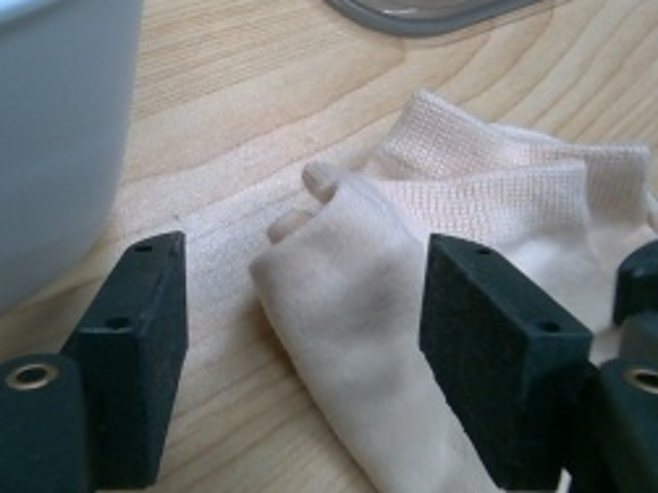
Between the surface at column 378, row 462 and the surface at column 446, row 363, the greater distance from the camera belongs to the surface at column 378, row 462.
The surface at column 425, row 3 is at a depth of 20.9 cm.
The real-world distance between the surface at column 399, row 300 and the surface at column 315, row 247 is approximately 1.9 cm.
The estimated depth of the surface at column 612, row 224 from the camera is 15.2 cm.
